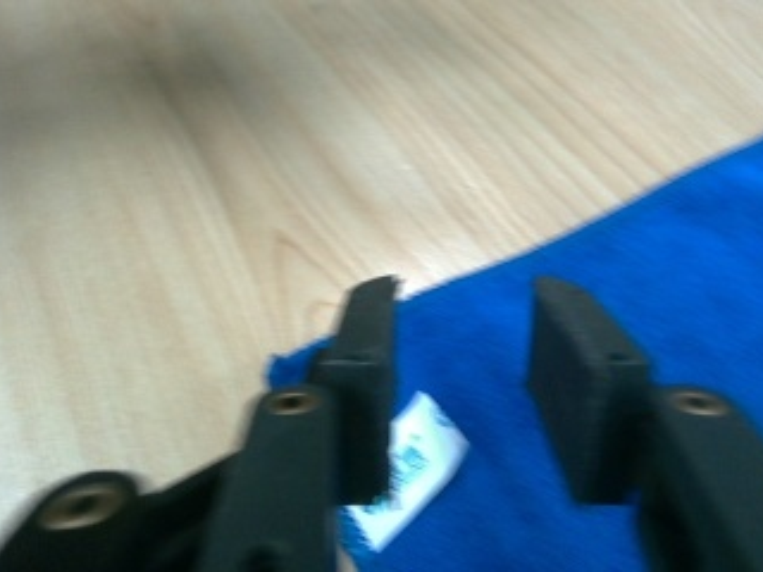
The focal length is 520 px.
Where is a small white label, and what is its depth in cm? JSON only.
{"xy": [427, 439], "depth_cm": 13.9}
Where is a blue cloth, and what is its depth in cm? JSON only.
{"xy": [757, 268], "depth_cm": 16.8}
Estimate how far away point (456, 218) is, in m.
0.181
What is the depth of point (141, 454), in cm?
14.0
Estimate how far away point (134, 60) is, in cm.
22.4
